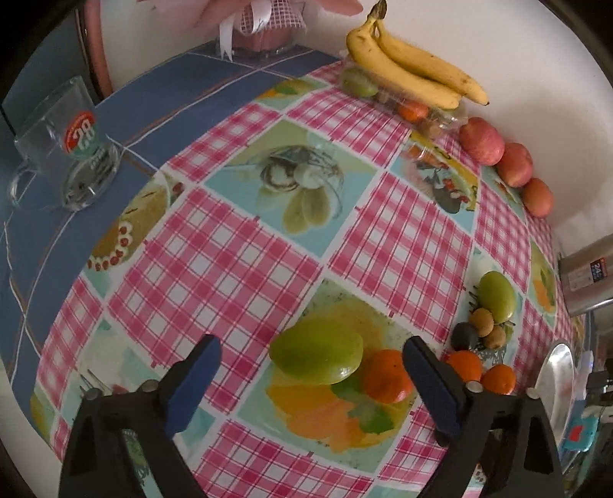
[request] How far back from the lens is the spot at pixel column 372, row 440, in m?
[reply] 0.136 meters.
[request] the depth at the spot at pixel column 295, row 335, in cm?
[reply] 12.6 centimeters.
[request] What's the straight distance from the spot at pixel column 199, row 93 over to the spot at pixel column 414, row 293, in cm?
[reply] 33.4 centimeters.
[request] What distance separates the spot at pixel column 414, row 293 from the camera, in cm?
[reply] 17.8 centimeters.
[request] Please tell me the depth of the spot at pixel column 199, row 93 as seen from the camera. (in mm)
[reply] 212 millimeters.
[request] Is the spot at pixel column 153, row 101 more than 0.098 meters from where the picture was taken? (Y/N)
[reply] Y.
